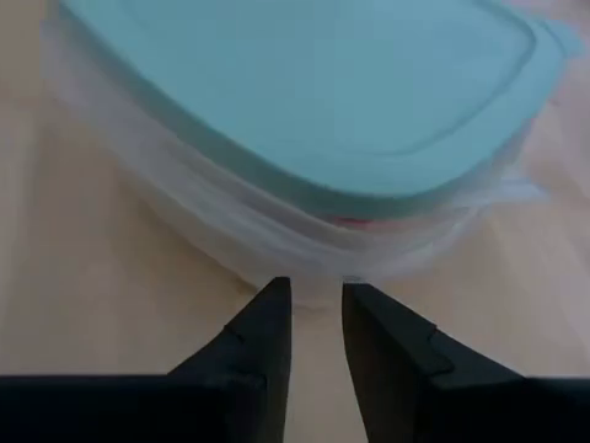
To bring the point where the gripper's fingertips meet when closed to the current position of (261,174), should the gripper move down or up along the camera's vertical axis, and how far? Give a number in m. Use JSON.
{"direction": "up", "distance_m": 0.033}

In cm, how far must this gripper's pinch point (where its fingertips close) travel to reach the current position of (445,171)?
5.4

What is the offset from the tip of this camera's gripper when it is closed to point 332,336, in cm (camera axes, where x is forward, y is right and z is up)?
(5.5, 0.9, -2.8)

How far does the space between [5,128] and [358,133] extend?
0.17m

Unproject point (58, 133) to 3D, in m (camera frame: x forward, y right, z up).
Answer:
(0.191, -0.117, 0.044)

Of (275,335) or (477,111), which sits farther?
(477,111)

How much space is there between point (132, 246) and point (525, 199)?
0.21m

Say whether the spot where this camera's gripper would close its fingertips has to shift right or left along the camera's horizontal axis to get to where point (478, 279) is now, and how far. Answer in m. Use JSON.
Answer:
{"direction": "right", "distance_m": 0.082}

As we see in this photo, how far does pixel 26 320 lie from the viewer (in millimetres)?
144

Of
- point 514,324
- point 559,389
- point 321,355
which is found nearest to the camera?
point 559,389

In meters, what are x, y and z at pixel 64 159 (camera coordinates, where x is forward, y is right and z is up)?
(0.185, -0.110, 0.030)

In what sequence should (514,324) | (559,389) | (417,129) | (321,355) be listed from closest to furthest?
(559,389) < (417,129) < (321,355) < (514,324)

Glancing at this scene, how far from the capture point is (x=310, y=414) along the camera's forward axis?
14.7 cm

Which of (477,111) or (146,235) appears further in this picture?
(146,235)

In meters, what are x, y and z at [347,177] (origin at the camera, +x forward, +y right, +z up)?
(0.114, 0.015, 0.012)

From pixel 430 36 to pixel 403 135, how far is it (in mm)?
60

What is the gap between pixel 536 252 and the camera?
20.9 cm

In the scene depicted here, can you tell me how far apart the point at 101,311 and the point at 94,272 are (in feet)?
0.06

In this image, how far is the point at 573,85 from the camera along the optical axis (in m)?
0.30

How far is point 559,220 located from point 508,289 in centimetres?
6.3

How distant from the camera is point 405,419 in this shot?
0.07 metres

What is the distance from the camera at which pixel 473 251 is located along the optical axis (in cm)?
20.2

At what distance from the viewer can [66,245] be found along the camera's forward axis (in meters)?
0.16

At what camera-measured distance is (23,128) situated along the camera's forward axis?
0.621ft

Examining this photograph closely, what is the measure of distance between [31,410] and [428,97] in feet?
0.47

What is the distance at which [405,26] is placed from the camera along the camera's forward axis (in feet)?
0.54

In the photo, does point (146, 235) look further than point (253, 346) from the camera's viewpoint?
Yes
